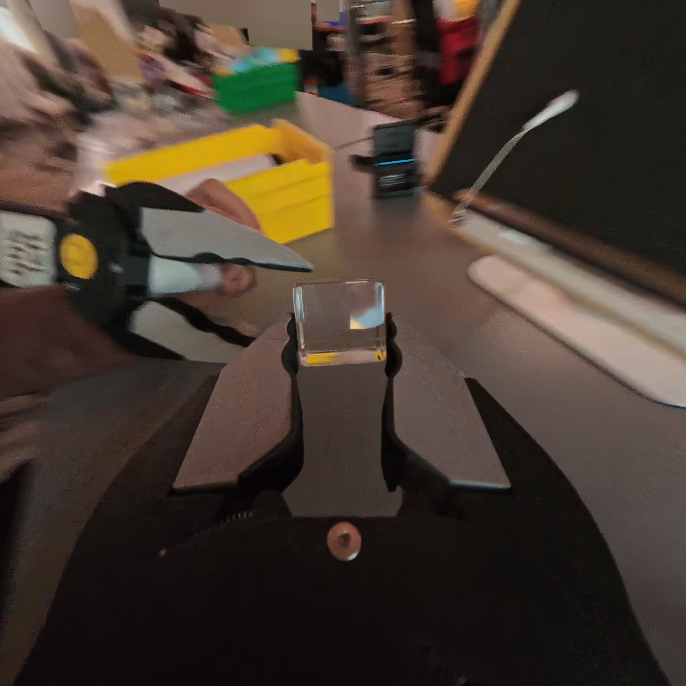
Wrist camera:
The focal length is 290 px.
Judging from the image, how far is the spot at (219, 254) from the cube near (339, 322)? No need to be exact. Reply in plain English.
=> Between the spot at (219, 254) and the cube near (339, 322), the distance is 3 inches.
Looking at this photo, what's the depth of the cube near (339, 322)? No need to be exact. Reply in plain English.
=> The cube near (339, 322) sits 5 inches from the camera.
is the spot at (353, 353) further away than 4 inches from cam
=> yes
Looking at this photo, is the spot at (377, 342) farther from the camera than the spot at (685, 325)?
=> no
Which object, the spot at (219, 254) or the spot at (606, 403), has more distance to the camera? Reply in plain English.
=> As for the spot at (219, 254) and the spot at (606, 403), the farther away is the spot at (606, 403).
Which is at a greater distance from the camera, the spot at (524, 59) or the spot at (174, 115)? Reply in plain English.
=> From the camera's viewpoint, the farther of the spot at (524, 59) and the spot at (174, 115) is the spot at (174, 115).
